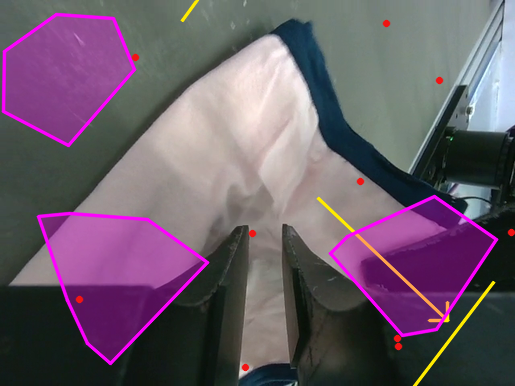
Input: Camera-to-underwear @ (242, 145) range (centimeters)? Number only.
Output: 13.7
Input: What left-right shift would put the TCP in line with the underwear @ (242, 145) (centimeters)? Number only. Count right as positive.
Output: -0.9
